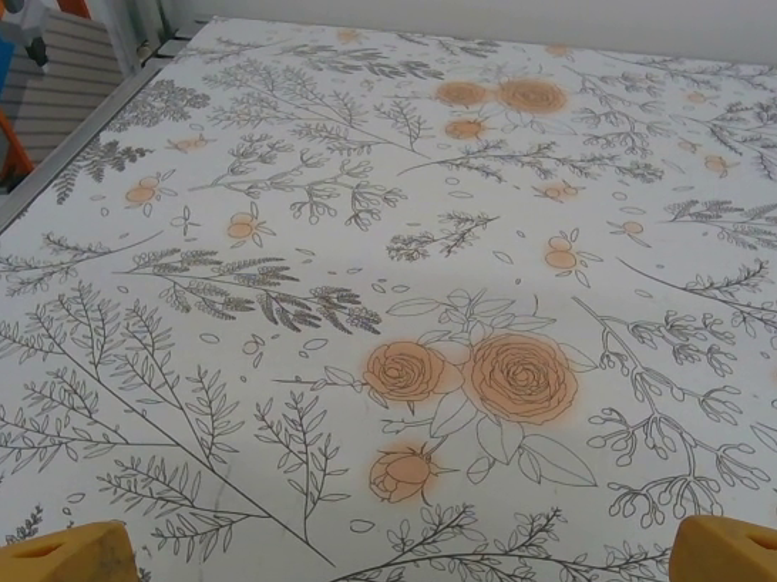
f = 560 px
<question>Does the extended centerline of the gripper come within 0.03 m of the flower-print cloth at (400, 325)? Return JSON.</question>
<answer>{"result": true}</answer>
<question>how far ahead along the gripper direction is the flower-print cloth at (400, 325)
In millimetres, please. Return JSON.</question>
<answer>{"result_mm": 126}</answer>
